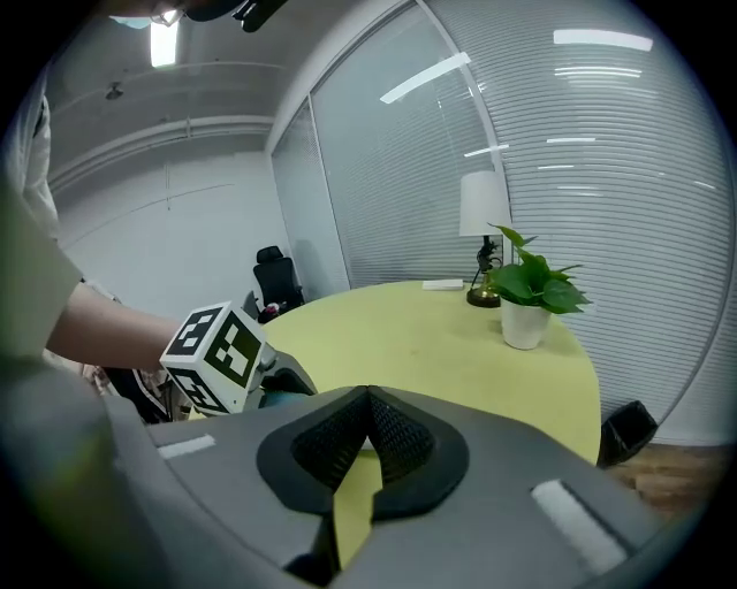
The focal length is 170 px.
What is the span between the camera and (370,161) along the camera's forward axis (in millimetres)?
849

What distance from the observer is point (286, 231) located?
2.000 metres

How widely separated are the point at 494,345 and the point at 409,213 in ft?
2.413

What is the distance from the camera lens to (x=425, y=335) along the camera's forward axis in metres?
0.390

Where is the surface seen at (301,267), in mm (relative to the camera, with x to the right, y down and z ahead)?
(-822, -343, 2005)

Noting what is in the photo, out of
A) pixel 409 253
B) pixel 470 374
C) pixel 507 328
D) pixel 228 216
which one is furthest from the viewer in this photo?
pixel 228 216

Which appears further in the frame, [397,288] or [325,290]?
[325,290]

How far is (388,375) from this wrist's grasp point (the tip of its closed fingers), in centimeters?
20.9

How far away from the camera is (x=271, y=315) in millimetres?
1778

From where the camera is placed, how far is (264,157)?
172.4 centimetres

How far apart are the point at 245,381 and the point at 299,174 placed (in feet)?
5.955

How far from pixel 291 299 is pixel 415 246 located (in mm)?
1738

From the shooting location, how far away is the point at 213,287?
66.62 inches

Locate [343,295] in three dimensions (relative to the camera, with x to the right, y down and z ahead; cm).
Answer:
(-12.7, -0.4, 85.6)

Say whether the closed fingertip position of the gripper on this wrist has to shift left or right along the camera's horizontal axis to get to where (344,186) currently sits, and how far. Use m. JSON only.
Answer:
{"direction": "left", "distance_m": 0.157}

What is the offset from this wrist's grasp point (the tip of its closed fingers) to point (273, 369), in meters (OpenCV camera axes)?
(-0.115, 0.041, 0.089)

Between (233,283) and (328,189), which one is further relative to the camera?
(233,283)

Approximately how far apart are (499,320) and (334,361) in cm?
40.5

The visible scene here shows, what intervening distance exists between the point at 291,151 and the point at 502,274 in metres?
2.026

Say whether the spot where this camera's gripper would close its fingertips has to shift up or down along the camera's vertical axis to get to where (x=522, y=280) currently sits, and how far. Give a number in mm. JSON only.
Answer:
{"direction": "up", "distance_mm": 78}

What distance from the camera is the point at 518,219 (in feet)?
1.633

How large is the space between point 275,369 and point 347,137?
4.263ft

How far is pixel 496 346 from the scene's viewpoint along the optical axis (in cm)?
29.0

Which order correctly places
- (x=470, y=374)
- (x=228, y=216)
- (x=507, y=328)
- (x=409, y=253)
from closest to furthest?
(x=470, y=374)
(x=507, y=328)
(x=409, y=253)
(x=228, y=216)

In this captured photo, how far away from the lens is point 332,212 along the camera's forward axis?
123.5 cm

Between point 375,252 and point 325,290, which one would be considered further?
point 325,290

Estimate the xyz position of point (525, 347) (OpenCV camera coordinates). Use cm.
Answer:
(29.2, 9.8, 25.3)
